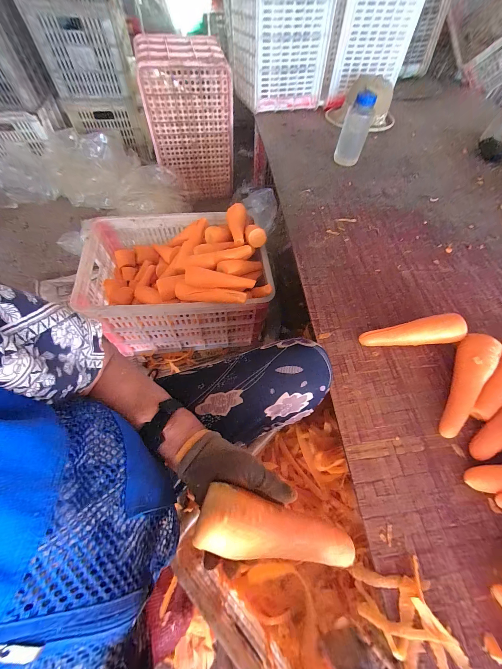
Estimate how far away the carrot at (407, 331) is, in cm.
46.7
